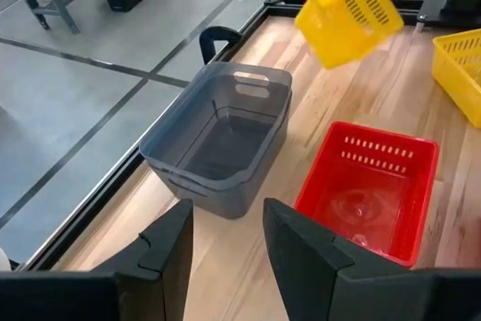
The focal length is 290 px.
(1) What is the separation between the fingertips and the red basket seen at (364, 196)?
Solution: ~31.0 cm.
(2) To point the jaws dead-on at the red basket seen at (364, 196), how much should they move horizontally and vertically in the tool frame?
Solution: Right by 18.7 cm, down by 10.5 cm.
